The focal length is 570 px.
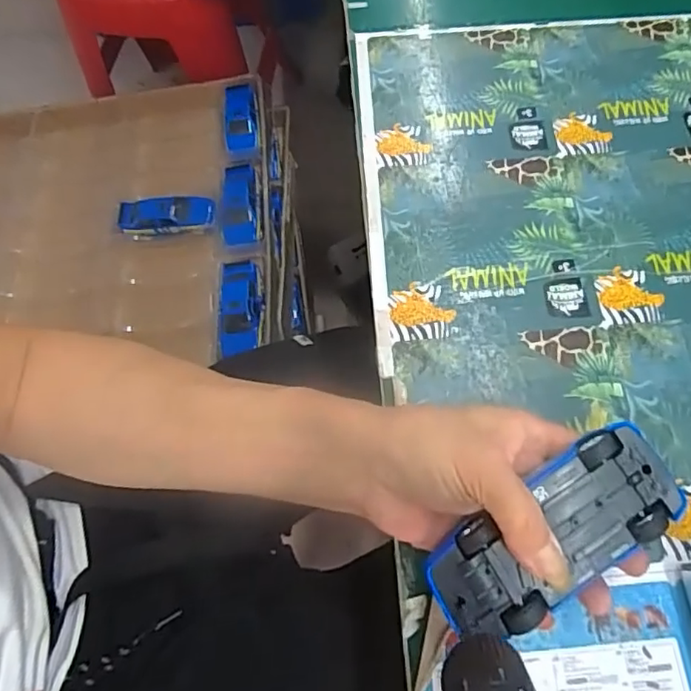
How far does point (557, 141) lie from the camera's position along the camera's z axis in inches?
16.79

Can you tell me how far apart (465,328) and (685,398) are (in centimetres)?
14.6

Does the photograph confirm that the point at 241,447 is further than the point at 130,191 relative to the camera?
No

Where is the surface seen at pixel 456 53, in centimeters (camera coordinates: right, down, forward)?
(9.9, -25.9, 46.3)

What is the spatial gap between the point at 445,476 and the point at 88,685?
1.037ft

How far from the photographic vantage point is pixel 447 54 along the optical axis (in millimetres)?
465

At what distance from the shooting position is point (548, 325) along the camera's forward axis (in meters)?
0.385

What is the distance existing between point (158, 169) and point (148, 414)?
0.654 m

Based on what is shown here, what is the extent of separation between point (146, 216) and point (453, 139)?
1.701ft

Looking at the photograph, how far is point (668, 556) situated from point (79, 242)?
31.78 inches

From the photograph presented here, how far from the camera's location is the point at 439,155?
0.429 m

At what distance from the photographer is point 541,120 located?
1.427 feet

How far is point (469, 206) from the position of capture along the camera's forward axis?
0.415 m

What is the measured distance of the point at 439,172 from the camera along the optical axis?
424 mm

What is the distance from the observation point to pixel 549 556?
0.284m

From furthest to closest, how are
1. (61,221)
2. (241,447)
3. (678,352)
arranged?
(61,221) → (678,352) → (241,447)

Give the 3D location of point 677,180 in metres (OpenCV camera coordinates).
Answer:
(0.258, -0.127, 0.408)

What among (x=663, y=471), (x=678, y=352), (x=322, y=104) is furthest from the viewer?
(x=322, y=104)

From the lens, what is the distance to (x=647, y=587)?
338mm

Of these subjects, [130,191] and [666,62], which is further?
[130,191]

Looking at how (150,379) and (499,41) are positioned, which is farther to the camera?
(499,41)

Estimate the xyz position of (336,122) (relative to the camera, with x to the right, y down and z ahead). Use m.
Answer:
(-0.021, -0.563, 1.367)

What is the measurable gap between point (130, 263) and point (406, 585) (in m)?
0.629
